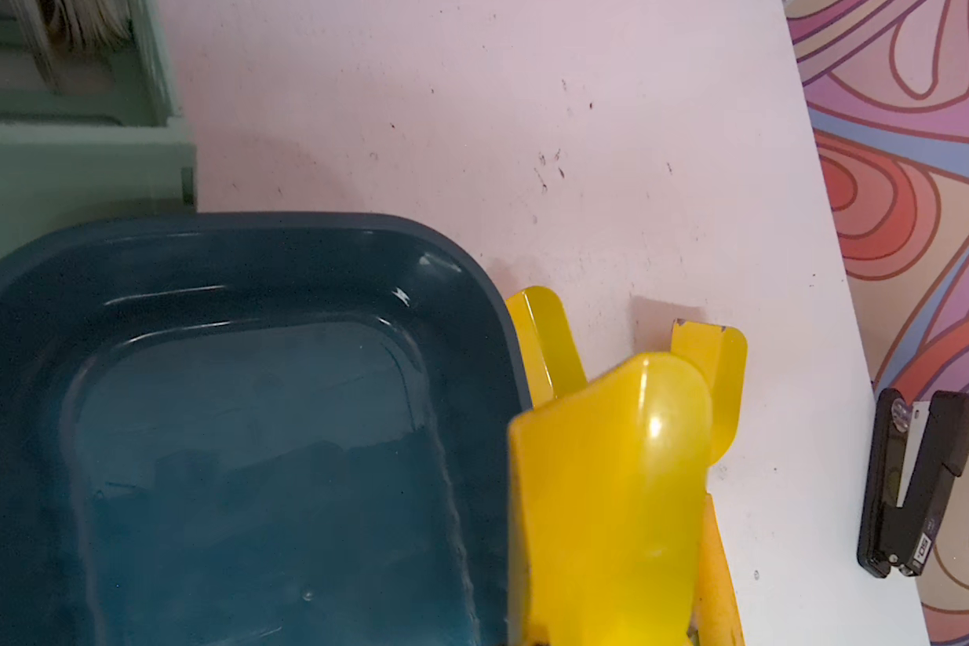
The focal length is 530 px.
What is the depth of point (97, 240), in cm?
14.0
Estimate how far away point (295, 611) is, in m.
0.208
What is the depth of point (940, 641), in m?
0.517
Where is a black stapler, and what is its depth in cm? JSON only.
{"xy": [921, 436], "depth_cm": 43.5}
